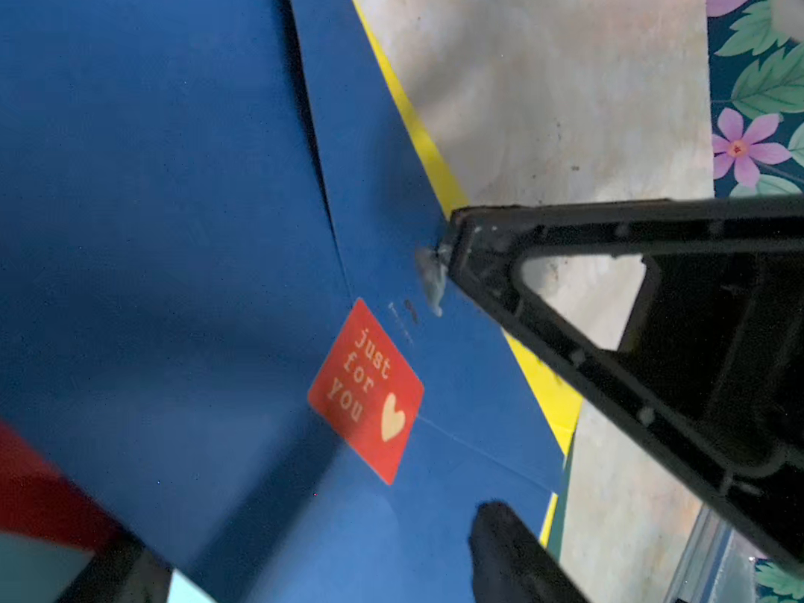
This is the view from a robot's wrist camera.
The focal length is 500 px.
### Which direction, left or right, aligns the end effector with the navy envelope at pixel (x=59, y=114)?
left

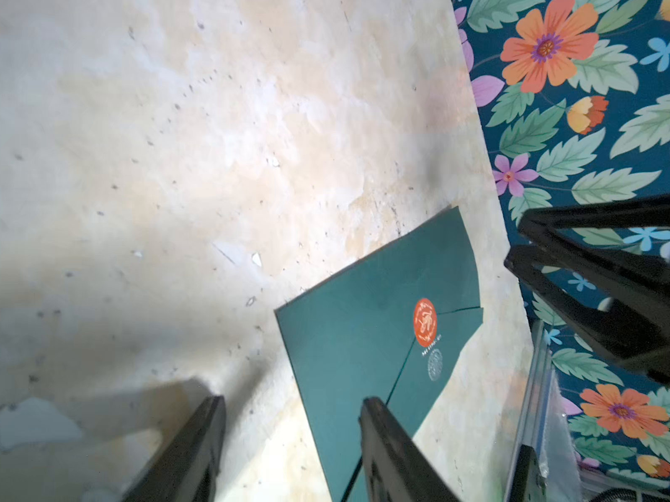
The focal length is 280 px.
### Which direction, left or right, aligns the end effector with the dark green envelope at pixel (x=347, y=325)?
right

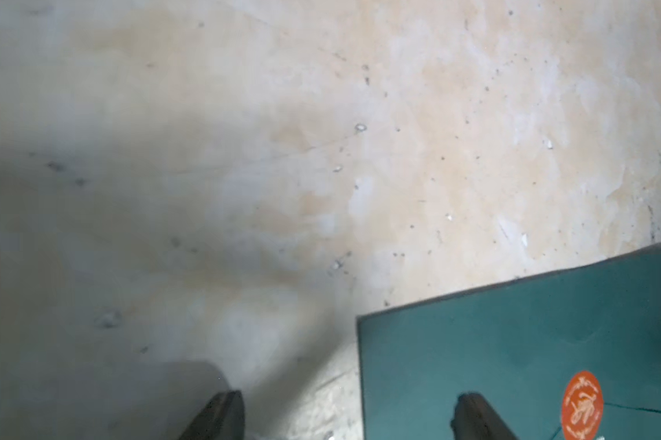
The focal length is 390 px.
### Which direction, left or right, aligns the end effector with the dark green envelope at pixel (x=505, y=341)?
right

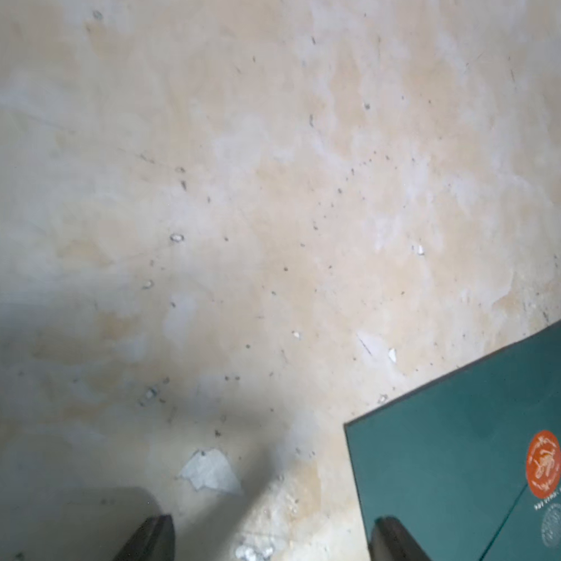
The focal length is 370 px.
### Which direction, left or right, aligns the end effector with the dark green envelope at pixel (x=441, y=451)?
right

